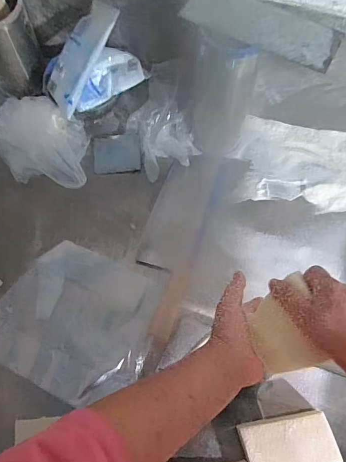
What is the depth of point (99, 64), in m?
0.503
